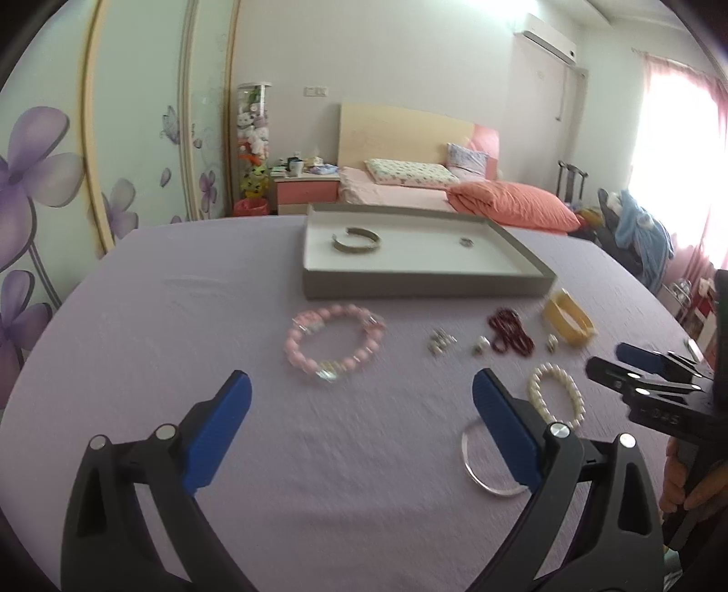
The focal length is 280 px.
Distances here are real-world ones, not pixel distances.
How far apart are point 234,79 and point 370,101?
111.4cm

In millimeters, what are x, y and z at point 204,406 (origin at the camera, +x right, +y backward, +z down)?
(-53, -78, 37)

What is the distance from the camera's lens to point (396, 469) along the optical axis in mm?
152

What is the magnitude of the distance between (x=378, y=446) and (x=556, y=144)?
3.57 m

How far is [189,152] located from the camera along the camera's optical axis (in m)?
1.09

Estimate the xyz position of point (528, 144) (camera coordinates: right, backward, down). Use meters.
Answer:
(1.751, -2.244, -1.611)

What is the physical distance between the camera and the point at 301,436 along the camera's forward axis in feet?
0.54

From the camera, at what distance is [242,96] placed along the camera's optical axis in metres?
1.51

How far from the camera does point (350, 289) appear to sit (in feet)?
0.92

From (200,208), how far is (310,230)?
1378 mm

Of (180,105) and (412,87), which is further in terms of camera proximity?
(412,87)

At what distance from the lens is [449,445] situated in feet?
0.55

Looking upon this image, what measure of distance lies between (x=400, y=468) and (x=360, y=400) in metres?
0.06

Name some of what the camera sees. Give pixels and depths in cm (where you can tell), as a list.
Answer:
- ring (467, 241)
- pink bead bracelet (335, 341)
- clear bangle (482, 459)
- grey tray (423, 286): 28.9 cm
- metal cuff (355, 241): 39.1 cm

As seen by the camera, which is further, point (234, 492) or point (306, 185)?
point (306, 185)

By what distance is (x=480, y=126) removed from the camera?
6.707ft

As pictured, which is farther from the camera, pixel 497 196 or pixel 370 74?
pixel 370 74

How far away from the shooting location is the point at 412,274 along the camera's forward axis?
27.7cm
